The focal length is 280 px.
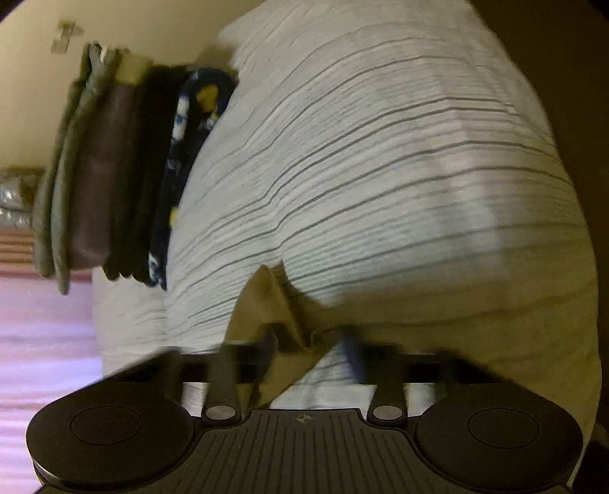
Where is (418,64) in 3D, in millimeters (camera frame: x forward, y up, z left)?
(126, 118, -70)

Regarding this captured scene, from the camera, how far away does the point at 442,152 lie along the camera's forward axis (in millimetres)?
123

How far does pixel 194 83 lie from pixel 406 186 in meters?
0.215

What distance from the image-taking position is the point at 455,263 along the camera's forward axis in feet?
0.397

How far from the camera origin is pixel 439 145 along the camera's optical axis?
0.124 metres

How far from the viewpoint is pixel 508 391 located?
55mm

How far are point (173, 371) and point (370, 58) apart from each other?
0.660 feet

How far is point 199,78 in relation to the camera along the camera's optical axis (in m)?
0.209

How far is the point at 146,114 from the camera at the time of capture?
0.227 meters

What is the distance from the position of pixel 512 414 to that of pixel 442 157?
121 millimetres

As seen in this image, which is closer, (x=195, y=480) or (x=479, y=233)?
(x=195, y=480)

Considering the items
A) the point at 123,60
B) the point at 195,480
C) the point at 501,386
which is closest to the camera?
the point at 195,480

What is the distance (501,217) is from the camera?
0.349 ft

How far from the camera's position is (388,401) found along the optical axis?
0.199 ft

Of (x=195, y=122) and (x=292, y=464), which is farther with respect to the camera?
(x=195, y=122)

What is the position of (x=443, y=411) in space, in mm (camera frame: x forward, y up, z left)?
(53, -35, -33)

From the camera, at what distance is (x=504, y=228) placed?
106mm

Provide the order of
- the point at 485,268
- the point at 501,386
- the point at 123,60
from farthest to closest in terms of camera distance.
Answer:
the point at 123,60, the point at 485,268, the point at 501,386

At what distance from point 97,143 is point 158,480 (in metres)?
0.299

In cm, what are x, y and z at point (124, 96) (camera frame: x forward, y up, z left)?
(19.9, 16.3, 17.2)

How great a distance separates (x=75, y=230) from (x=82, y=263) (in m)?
0.048

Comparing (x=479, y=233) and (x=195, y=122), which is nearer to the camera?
(x=479, y=233)

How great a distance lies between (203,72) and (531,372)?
1.074ft
